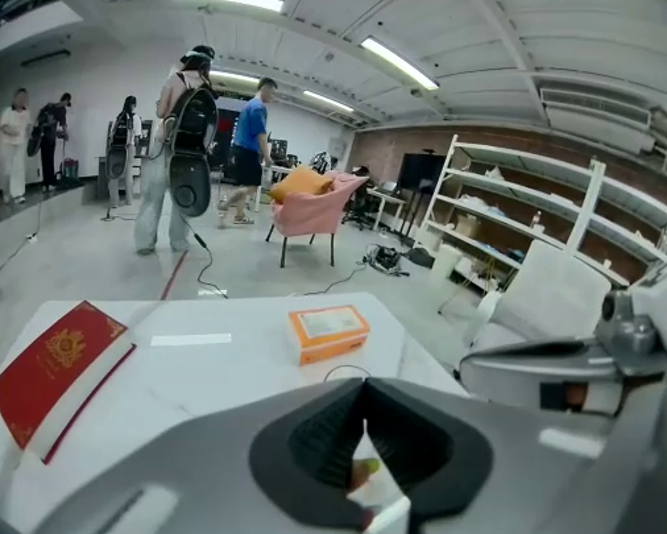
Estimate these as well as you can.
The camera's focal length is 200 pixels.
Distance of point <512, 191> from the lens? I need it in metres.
1.85 m.

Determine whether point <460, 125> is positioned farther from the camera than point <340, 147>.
Nope.

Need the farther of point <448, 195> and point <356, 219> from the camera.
Point <356, 219>.

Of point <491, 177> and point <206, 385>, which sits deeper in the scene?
Point <491, 177>.

